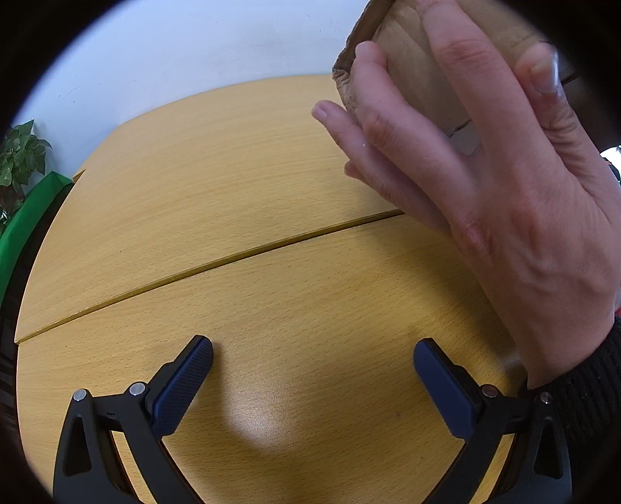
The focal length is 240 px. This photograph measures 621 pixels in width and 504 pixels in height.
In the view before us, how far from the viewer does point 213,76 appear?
535 millimetres

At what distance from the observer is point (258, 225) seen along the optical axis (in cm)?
17.4

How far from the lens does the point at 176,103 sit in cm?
50.7

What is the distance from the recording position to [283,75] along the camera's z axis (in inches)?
24.59

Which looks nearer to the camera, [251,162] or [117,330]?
[117,330]

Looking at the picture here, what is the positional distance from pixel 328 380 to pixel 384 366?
0.102 ft

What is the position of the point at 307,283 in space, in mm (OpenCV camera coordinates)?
(-3, 9, 147)

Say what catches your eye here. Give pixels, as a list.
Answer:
- leafy plant (19, 155)
- black knitted sleeve (590, 407)

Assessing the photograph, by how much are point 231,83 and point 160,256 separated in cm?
75.5

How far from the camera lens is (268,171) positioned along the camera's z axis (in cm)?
21.6

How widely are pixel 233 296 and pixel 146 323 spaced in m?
0.065

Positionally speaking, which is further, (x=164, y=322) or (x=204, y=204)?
(x=204, y=204)

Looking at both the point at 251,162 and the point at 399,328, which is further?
the point at 251,162

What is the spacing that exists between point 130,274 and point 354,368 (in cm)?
17.3

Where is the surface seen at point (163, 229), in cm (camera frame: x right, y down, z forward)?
(-12.5, -3.4, 17.3)

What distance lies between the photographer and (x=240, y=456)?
0.087 meters

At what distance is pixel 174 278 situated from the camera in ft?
0.480

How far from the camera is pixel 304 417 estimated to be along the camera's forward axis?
10.1 cm
